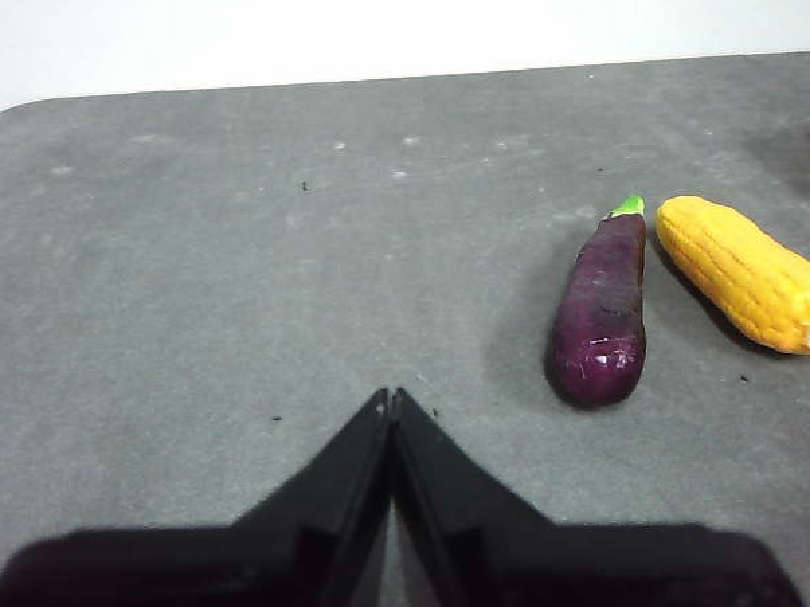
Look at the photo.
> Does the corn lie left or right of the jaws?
right
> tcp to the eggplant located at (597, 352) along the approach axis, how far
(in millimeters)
113 mm
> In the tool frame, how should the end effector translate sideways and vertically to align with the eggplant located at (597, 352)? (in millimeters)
86 mm right / 43 mm down
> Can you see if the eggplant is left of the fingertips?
no
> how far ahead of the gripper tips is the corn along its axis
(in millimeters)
168 mm
